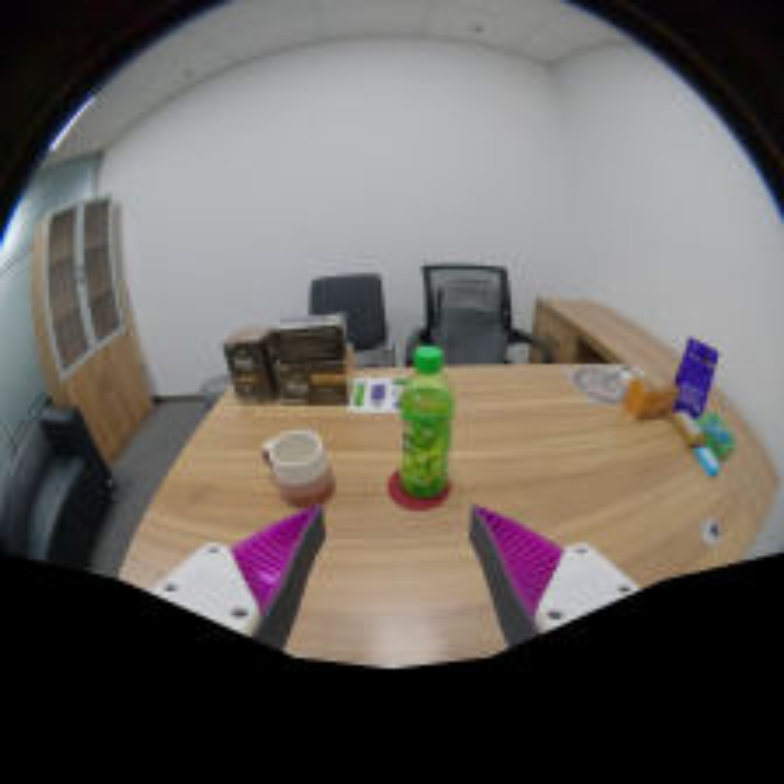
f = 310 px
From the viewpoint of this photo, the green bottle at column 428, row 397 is 33.0 centimetres away.
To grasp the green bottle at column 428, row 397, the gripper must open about 5.2 centimetres.
